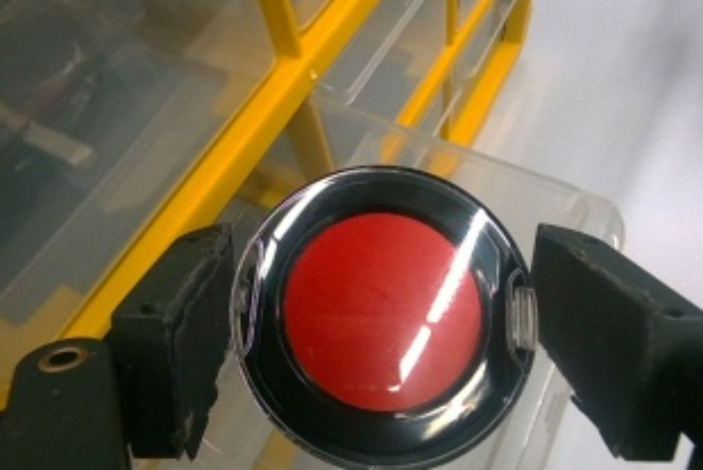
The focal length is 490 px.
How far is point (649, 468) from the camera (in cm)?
27.1
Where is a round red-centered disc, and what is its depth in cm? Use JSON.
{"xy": [382, 314], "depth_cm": 8.1}
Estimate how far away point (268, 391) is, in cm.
7.9
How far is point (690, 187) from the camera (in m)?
0.35
